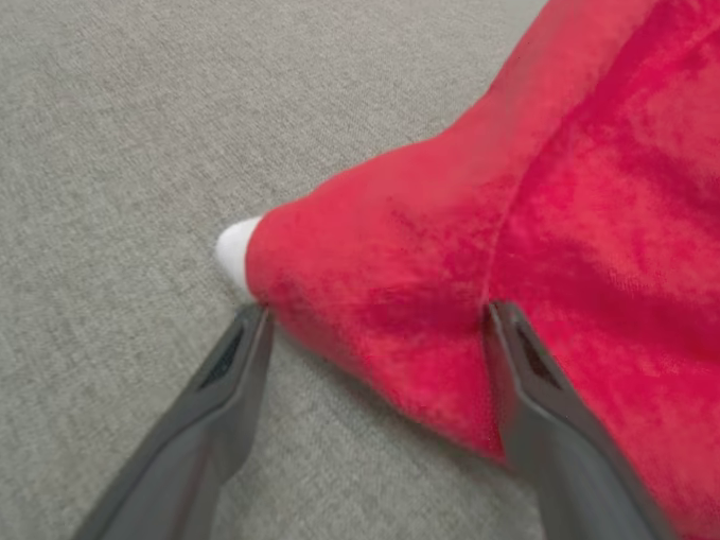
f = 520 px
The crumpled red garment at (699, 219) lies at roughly 10 cm from the camera.
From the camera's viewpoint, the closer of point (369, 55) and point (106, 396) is point (106, 396).
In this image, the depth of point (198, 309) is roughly 12 cm.
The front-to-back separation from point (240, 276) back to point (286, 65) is 8 cm.
